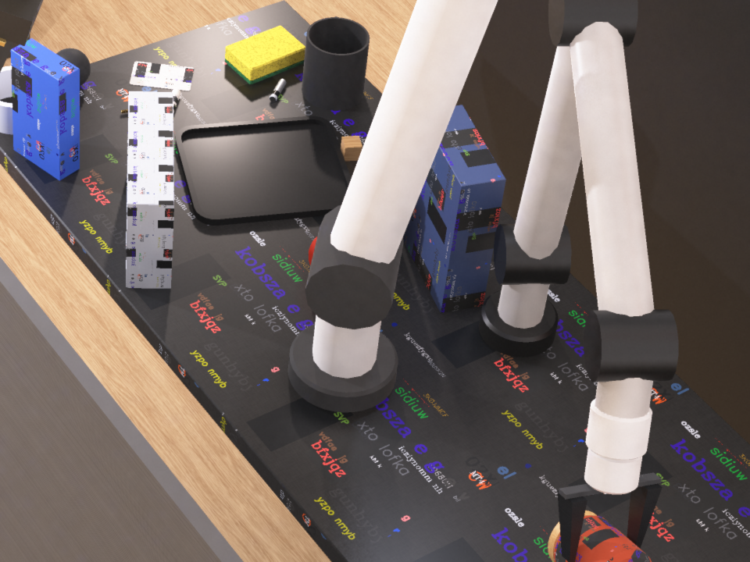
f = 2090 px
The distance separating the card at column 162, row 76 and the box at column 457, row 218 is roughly 0.62 m.
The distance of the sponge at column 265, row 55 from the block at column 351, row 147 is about 0.23 m.
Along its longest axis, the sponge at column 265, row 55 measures 0.11 m.
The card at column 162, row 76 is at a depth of 2.99 m.
